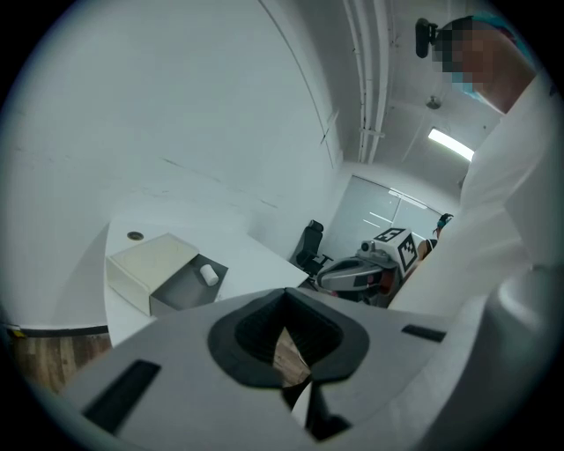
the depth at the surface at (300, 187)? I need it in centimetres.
Approximately 143.9 cm.
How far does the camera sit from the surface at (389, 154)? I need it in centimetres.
Approximately 196.1 cm.
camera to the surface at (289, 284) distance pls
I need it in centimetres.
Approximately 60.5 cm.
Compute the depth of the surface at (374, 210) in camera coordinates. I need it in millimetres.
Approximately 2159 mm.
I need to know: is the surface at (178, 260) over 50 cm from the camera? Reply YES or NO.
NO.
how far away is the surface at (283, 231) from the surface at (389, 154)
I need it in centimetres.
Approximately 251.8 cm.
